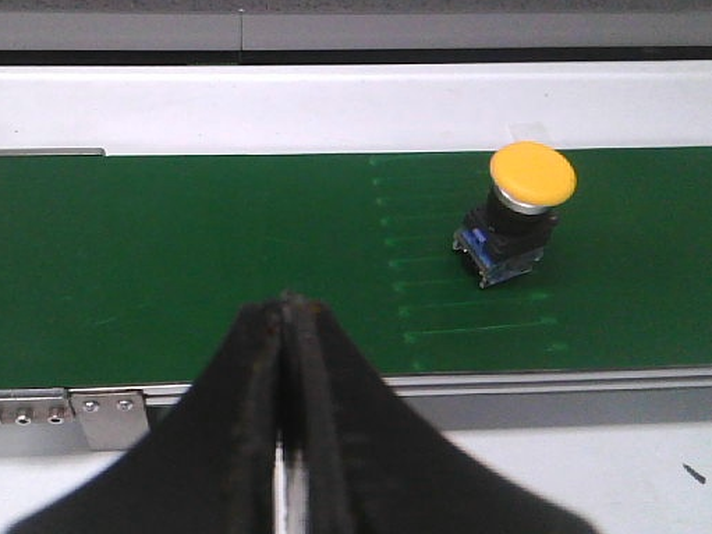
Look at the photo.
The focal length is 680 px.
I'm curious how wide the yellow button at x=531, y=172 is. Something like 3.9 cm.
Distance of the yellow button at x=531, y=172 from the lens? Close to 32.2 cm.
